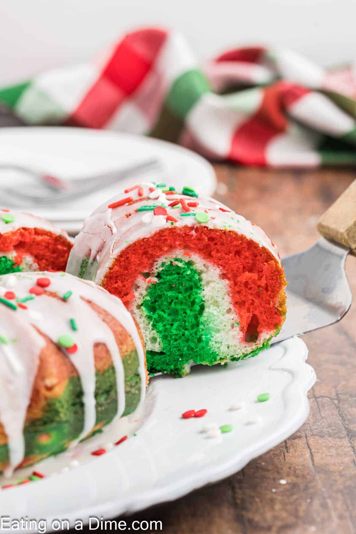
Operator: Quick one: depth of the slice of bundt cake at pixel column 184, row 275?
A) 7.5 cm
B) 23.9 cm
C) 13.3 cm
D) 42.8 cm
Robot: D)
Operator: Set the gripper width for the slice of bundt cake at pixel column 184, row 275: how wide is it?
A) 9.3 cm
B) 5.2 cm
C) 16.5 cm
Robot: A)
